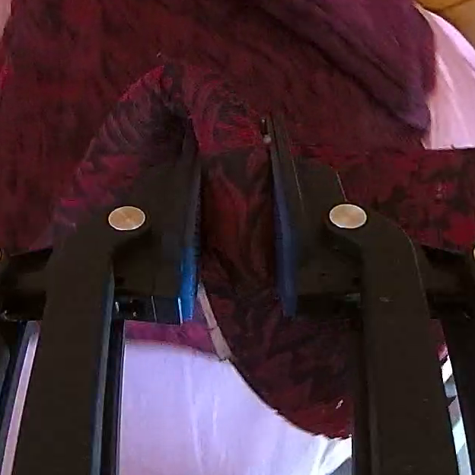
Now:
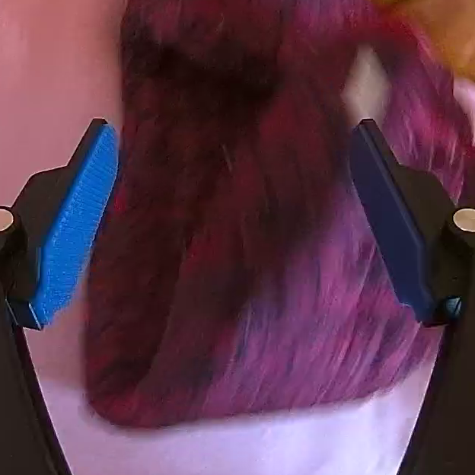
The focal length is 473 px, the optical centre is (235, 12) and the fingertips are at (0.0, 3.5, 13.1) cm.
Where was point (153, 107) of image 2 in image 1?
out of view
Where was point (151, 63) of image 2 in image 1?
out of view
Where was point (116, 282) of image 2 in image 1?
out of view
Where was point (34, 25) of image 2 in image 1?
out of view
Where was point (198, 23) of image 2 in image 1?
out of view
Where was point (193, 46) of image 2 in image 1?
out of view
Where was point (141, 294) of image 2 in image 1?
[22, 179]
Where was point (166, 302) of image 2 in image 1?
[50, 198]
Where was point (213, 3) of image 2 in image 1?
out of view
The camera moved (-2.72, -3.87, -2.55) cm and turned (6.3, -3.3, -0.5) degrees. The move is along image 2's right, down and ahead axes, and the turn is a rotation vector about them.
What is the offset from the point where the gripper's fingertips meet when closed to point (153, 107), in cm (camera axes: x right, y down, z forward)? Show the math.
In image 1: out of view, so can't triangulate
Estimated depth ≈ 21.3 cm
Right of the camera ≈ -3.8 cm
Down from the camera ≈ 4.4 cm
Offset = (right, down, depth) - fingertips = (-3.8, 4.4, 21.3) - (0.0, 3.5, 13.1) = (-3.8, 0.9, 8.2) cm
Would closing now pinch that exact spot? no
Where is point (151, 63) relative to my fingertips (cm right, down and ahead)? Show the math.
In image 1: out of view, so can't triangulate
Estimated depth ≈ 22.6 cm
Right of the camera = (x - centre x) · depth / focal length = (151 - 235) · 22.6 / 473 = -4.0 cm
Down from the camera = (y - centre y) · depth / focal length = (63 - 12) · 22.6 / 473 = 2.4 cm
Offset = (right, down, depth) - fingertips = (-4.0, 2.4, 22.6) - (0.0, 3.5, 13.1) = (-4.0, -1.1, 9.5) cm
Would closing now pinch that exact spot? no
